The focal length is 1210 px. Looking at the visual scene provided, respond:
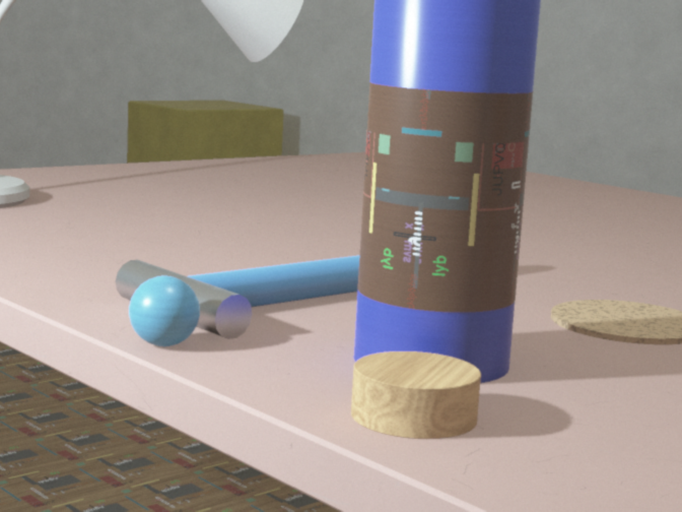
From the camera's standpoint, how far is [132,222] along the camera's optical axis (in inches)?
41.87

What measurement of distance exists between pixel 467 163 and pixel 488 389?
121 mm

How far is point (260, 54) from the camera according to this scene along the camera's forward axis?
1.212 m

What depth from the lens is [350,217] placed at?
1154mm

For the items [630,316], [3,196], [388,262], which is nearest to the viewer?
[388,262]

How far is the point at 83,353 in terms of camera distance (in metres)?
0.700

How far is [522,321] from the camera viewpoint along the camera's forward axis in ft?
2.590

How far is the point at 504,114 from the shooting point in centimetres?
62.2

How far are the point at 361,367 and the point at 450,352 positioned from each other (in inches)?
2.97

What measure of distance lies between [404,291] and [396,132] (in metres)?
0.083

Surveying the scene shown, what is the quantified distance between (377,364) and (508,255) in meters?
0.107

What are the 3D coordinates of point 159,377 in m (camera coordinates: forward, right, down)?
(0.643, -0.096, 0.065)

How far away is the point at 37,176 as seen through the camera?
1309mm

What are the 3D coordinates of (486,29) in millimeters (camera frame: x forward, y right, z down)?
(607, 73, -113)

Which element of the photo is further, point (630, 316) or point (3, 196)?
point (3, 196)

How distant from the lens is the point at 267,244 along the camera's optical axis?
3.285ft
